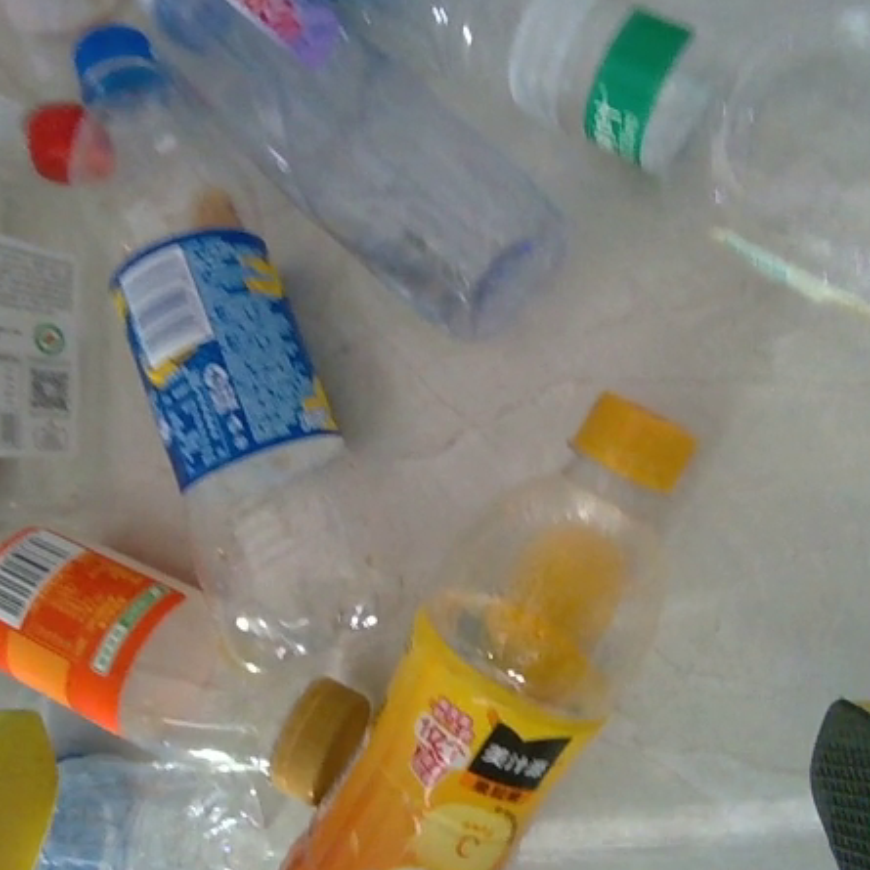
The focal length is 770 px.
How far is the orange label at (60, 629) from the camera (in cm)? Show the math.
Physical span ≈ 5.1 cm
Endpoints: (33, 688), (97, 553)
Apparent span = √((97 − 33)² + (688 − 553)²) = 149 px
Depth = focal length × physical span ÷ apparent span = 770 × 5.1 ÷ 149 = 26.4 cm
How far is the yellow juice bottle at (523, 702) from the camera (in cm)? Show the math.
Physical span ≈ 5.6 cm
Endpoints: (410, 637), (588, 740)
Apparent span = √((588 − 410)² + (740 − 637)²) = 206 px
Depth = focal length × physical span ÷ apparent span = 770 × 5.6 ÷ 206 = 20.9 cm
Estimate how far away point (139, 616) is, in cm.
26.6
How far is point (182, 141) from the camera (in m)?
0.279
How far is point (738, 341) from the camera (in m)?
0.231
